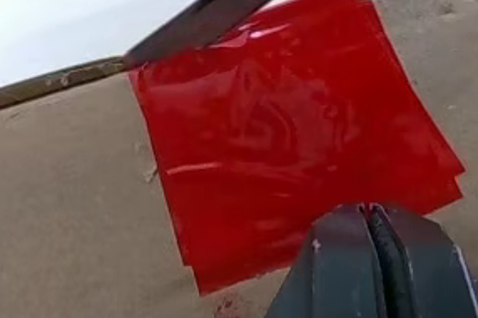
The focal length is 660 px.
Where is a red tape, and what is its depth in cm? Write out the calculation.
Location: (293, 119)
Edges: (161, 179), (411, 87)
Apparent size = sqrt((411 - 161)**2 + (179 - 87)**2) = 266 px
True size ~ 5.0 cm
Depth = focal length * true size / apparent size = 660 * 5.0 / 266 = 12.4 cm
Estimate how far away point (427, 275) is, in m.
0.07
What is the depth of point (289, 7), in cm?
13.7
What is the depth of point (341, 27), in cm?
13.5
